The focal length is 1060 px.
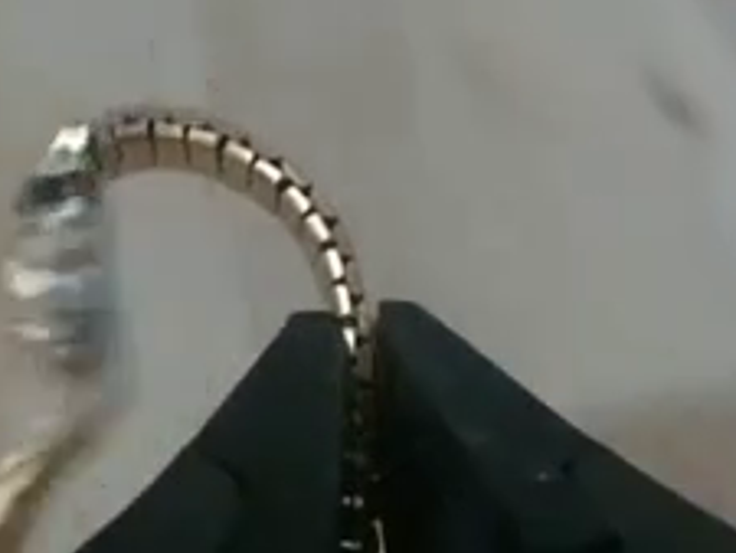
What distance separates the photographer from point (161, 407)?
0.540 feet

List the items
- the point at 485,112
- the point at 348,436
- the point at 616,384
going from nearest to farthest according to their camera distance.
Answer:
the point at 348,436
the point at 616,384
the point at 485,112

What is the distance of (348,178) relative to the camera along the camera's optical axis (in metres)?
0.183

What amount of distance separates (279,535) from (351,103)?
135 millimetres

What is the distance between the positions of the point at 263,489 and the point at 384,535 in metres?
0.029

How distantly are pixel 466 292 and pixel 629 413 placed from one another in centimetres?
3.0

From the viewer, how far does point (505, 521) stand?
6.6 cm

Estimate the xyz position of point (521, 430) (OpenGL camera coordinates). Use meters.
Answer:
(0.011, -0.011, -0.080)

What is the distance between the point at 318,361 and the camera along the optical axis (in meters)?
0.092

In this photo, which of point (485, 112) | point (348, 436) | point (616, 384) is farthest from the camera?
point (485, 112)

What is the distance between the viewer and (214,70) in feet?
0.637

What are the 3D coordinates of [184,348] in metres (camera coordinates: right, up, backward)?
(-0.030, -0.011, -0.170)

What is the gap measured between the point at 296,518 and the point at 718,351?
0.116 m

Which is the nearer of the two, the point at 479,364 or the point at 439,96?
the point at 479,364

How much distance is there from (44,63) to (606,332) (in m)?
0.114

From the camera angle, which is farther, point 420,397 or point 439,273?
point 439,273

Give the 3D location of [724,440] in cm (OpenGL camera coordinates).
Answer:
(5.1, -2.3, -16.1)

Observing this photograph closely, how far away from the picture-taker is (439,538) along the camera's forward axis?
7.9cm

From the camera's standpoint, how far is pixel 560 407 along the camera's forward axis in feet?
0.539

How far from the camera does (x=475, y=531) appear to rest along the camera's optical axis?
2.77 inches

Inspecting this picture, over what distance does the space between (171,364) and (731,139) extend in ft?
0.328

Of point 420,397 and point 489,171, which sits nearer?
point 420,397

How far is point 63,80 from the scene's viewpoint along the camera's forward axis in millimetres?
195
